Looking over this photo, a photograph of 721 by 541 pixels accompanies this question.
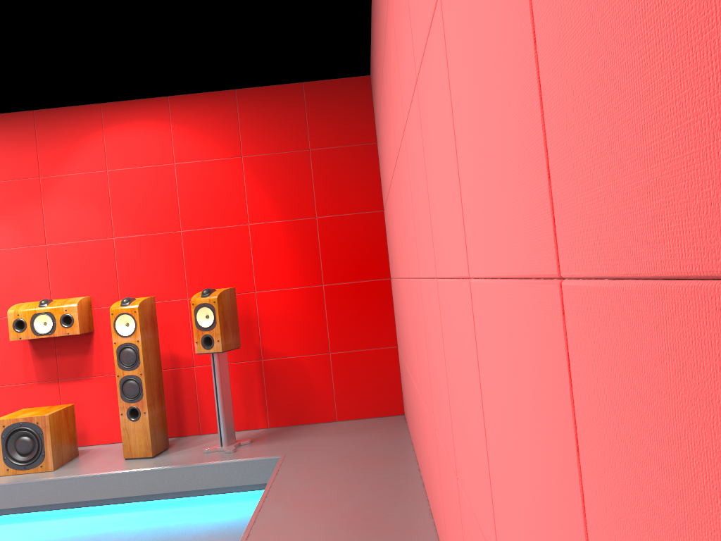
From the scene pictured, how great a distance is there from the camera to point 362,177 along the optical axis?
4.57 m

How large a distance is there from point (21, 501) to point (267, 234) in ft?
7.55

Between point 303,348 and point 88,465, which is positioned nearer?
point 88,465

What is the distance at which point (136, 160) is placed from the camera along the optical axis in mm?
4596

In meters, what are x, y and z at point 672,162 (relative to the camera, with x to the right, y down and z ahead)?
(0.17, -0.06, 0.34)

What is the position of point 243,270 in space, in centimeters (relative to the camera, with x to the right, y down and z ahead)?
(-86, 0, 458)

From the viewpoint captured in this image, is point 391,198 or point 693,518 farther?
point 391,198

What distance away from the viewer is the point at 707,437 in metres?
0.34

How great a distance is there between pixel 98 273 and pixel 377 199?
2.12 m

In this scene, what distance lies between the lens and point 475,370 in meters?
1.10

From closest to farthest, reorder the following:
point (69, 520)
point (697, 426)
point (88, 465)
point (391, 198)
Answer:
1. point (697, 426)
2. point (391, 198)
3. point (69, 520)
4. point (88, 465)

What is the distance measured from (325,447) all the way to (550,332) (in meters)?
3.44

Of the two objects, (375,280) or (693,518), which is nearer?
(693,518)

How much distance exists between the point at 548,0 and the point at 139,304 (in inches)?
154

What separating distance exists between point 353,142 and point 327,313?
4.16 ft

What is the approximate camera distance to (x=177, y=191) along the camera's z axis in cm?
459

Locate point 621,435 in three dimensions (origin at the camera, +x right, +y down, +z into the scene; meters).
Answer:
(0.19, 0.12, 0.46)

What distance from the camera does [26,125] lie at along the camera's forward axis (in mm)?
4609

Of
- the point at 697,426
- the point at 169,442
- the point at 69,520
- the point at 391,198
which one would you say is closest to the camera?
the point at 697,426

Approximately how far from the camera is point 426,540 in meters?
2.38

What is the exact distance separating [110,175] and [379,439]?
8.93 ft

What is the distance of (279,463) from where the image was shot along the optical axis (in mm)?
3624

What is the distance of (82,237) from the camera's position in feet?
15.1
